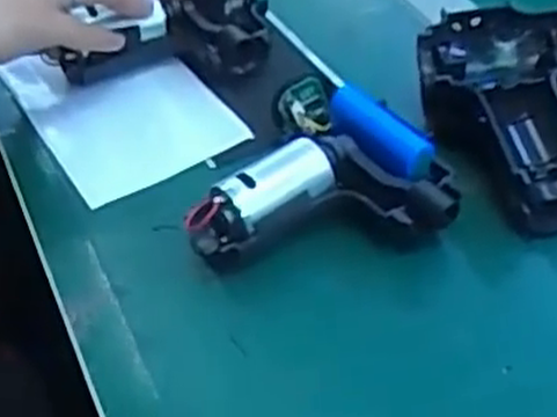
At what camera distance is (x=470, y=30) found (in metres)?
0.563

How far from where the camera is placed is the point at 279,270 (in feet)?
1.526

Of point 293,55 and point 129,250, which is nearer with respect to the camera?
point 129,250

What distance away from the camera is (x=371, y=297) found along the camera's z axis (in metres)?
0.455

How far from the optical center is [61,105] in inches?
23.36

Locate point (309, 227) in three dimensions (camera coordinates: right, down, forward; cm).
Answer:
(1.7, 1.0, 47.5)

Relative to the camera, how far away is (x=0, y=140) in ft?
1.848

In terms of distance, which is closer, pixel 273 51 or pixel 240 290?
pixel 240 290

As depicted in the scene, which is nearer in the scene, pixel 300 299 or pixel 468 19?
pixel 300 299

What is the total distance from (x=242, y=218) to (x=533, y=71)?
0.673 feet

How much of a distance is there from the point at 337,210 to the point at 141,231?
4.31 inches

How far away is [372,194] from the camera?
47.5 cm

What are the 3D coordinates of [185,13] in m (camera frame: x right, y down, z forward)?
(-0.062, -0.129, 0.606)

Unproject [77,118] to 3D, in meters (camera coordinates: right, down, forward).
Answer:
(-0.132, -0.058, 0.589)

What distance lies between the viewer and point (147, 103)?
586 mm

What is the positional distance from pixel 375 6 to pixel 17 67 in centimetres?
26.4

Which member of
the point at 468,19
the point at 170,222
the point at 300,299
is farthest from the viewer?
the point at 468,19

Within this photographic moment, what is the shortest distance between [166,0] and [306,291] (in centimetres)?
25.3

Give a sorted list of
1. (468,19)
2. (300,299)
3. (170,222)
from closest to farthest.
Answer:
(300,299), (170,222), (468,19)

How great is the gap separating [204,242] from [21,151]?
0.525 ft

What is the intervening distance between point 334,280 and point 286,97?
117mm

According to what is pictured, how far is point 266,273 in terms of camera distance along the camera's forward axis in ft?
1.524

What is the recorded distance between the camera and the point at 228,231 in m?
0.464
